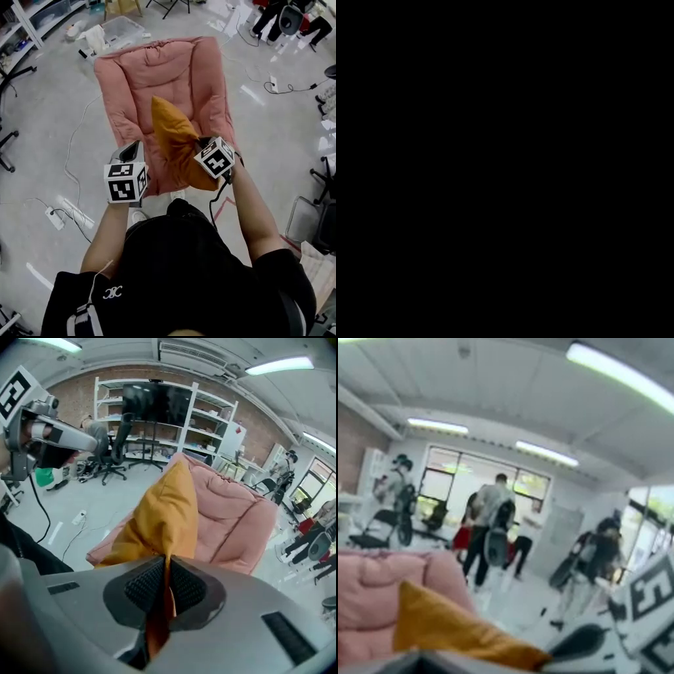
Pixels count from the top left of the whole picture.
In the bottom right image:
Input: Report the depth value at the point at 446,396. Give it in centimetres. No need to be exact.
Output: 331
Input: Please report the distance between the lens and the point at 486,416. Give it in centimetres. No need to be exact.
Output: 356
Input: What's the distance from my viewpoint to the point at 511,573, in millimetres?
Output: 4136
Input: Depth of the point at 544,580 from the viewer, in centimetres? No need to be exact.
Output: 456
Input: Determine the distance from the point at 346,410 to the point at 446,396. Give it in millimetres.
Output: 1945
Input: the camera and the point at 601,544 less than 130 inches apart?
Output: yes
